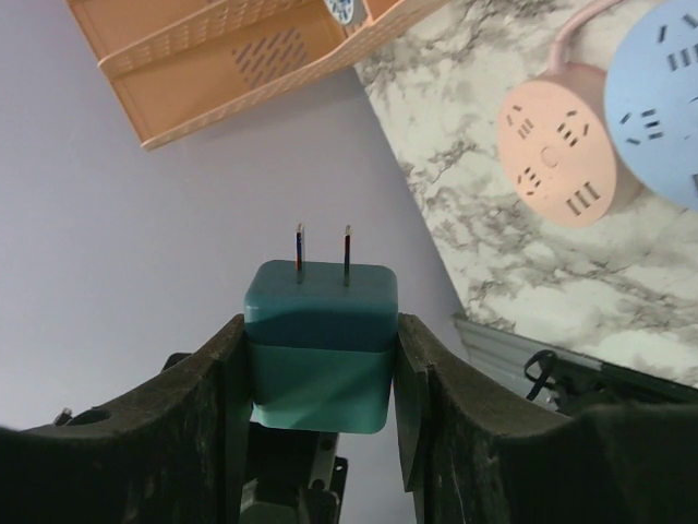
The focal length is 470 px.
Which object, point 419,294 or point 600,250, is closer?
point 600,250

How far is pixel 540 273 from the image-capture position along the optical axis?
1.491ft

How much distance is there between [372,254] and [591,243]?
1.086ft

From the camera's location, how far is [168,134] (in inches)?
19.42

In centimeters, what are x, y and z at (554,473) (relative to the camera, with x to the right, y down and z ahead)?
(2.0, 2.1, 4.6)

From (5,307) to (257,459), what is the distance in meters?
0.484

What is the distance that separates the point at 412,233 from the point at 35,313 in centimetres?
49.1

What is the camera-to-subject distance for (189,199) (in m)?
0.596

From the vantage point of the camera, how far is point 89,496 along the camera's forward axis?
0.053 meters

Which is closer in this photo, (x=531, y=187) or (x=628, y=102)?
(x=628, y=102)

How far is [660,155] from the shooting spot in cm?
25.1

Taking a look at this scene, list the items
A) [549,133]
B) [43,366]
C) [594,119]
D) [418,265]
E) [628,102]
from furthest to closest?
[418,265] → [43,366] → [549,133] → [594,119] → [628,102]

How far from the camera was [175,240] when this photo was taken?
0.595m

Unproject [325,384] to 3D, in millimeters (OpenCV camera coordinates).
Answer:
(-6, 33, 128)

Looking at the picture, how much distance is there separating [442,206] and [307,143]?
200mm

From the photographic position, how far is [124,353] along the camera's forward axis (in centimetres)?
58.8

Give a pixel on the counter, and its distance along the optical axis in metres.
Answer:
[538, 284], 0.467 metres

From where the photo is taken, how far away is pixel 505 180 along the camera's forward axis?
432 mm

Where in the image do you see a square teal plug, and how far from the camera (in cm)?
[320,296], 12.1 cm
